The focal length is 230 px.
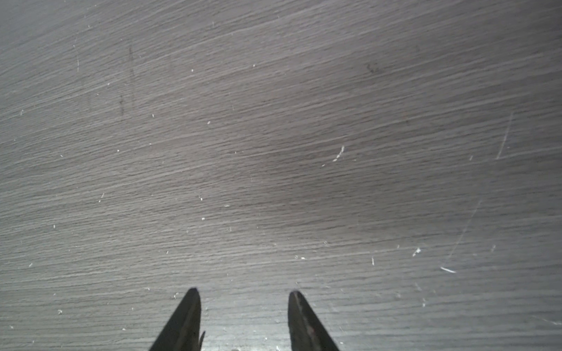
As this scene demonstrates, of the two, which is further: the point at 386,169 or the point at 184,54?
the point at 184,54

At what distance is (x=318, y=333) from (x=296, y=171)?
0.107 metres

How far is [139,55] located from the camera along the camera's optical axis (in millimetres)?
194

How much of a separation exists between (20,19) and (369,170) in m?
0.389

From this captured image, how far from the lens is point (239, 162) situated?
176 mm

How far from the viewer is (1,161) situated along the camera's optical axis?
0.669 ft

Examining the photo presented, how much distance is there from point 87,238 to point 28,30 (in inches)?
9.07

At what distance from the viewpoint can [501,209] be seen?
0.158 m

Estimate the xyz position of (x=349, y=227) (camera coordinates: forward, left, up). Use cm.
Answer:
(16.5, -4.4, -3.2)

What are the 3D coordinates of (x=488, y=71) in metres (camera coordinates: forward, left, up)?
(0.164, -0.125, 0.060)

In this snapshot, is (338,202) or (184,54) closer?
(338,202)

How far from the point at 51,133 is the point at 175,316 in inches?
9.70

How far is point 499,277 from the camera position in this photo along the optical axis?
15.5 centimetres

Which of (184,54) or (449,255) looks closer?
(449,255)

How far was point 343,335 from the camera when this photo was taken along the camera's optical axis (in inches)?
6.30

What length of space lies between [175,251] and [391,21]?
0.732 feet

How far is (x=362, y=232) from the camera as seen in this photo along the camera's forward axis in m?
0.164

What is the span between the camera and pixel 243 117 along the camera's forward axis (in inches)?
7.04

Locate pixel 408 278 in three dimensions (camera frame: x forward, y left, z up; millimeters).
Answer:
(159, -76, -59)

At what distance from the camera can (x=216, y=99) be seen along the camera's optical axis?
0.599 feet

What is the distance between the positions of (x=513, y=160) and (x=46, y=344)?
374 millimetres
